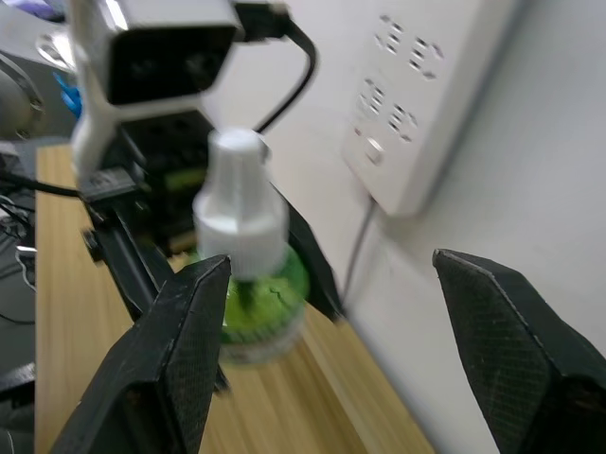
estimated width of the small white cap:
2.8 cm.
